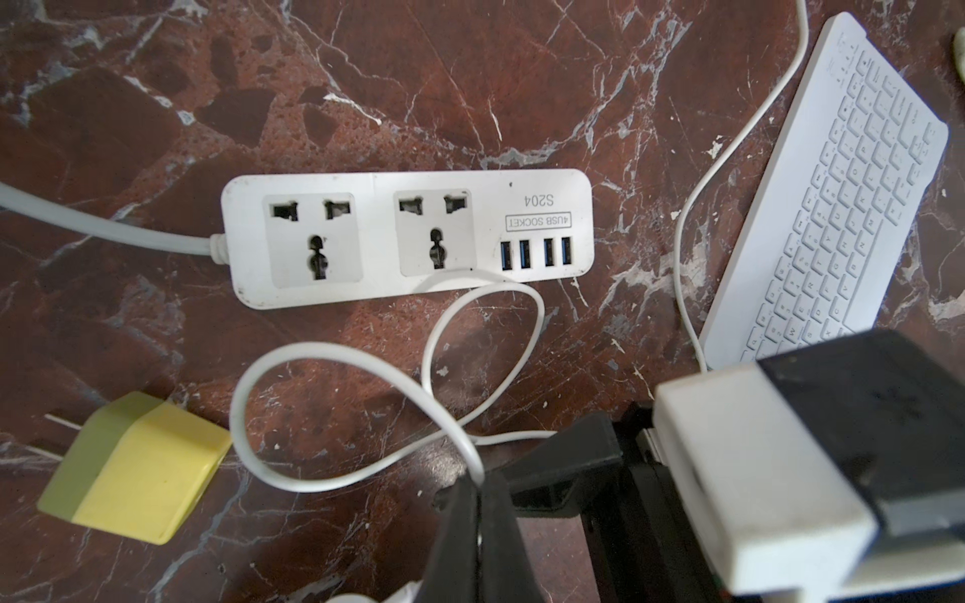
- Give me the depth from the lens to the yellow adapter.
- Roughly 13.1 cm
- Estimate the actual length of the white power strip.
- Roughly 15.7 cm
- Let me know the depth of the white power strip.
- Roughly 14.5 cm
